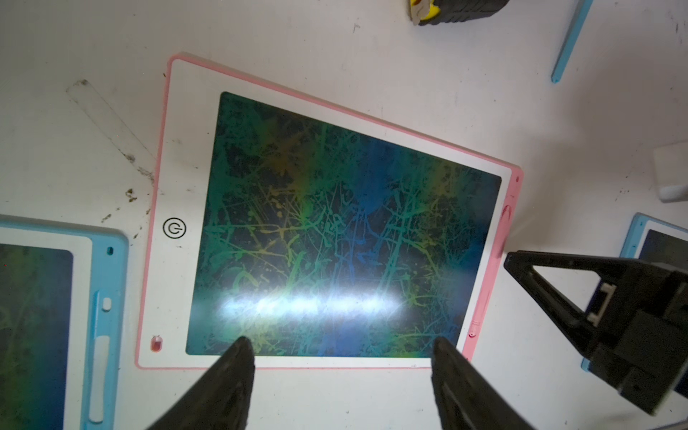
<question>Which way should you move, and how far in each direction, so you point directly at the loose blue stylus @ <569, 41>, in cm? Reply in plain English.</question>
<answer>It needs 20.6 cm to the right and 12.0 cm up.</answer>
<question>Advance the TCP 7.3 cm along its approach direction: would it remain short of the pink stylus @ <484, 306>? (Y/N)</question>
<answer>Y</answer>
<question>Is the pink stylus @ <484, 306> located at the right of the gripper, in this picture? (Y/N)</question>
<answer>Y</answer>
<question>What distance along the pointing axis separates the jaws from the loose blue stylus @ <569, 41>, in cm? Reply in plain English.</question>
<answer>About 19.7 cm, forward only.</answer>
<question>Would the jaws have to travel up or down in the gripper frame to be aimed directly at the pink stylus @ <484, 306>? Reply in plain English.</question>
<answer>In the gripper's own frame, pointing straight at the pink stylus @ <484, 306> requires the gripper to move down.</answer>
